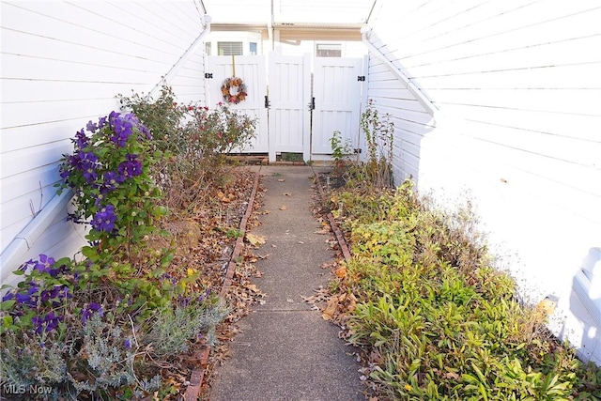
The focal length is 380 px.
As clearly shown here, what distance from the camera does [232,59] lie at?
8.44 m

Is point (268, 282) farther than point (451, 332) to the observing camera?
Yes

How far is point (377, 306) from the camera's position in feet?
10.2

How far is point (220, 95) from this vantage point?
8602mm

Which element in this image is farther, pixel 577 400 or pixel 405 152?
pixel 405 152

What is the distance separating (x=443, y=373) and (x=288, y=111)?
6997mm

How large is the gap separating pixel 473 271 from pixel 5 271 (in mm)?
3602

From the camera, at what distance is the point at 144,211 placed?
2787 mm

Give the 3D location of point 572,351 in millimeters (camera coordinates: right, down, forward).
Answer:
(1768, 983, 2494)

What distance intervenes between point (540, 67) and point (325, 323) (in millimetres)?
2638

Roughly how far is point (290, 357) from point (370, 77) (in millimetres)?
6571

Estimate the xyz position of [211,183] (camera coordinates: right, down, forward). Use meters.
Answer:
(-1.39, -0.27, 6.02)

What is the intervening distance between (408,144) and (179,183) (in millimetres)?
3334

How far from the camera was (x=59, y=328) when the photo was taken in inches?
85.0

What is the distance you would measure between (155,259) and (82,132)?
1.13 meters

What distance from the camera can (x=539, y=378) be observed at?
7.43 ft

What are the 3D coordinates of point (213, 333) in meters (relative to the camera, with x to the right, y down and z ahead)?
(-0.63, 0.96, 2.77)

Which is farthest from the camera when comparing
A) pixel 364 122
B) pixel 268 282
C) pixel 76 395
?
pixel 364 122

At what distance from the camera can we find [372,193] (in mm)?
5660

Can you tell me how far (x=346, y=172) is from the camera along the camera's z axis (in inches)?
278

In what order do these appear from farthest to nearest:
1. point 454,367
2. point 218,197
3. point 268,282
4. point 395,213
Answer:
point 218,197 > point 395,213 > point 268,282 > point 454,367

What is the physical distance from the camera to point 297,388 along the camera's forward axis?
2.54 metres
